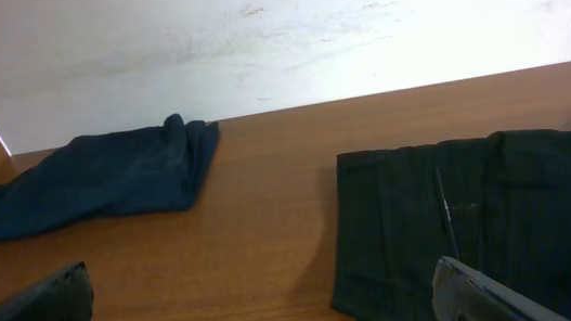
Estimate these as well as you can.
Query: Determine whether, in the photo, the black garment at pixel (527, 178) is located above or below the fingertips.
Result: The black garment at pixel (527, 178) appears above the fingertips in the photo.
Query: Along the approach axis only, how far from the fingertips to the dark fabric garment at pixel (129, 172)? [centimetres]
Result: Moving straight along its axis, the tool tip reaches the level of the dark fabric garment at pixel (129, 172) after 33.9 cm.
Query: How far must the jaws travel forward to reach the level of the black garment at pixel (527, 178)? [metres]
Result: The remaining forward travel before the fingers are even with the black garment at pixel (527, 178) is 0.228 m.
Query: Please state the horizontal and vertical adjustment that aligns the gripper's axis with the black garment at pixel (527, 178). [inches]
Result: The alignment correction needed for the black garment at pixel (527, 178) in the gripper's frame is 10.2 in right and 4.0 in down.
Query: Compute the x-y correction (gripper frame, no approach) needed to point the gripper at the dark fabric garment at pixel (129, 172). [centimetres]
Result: The alignment correction needed for the dark fabric garment at pixel (129, 172) in the end effector's frame is 18.2 cm left and 15.8 cm down.
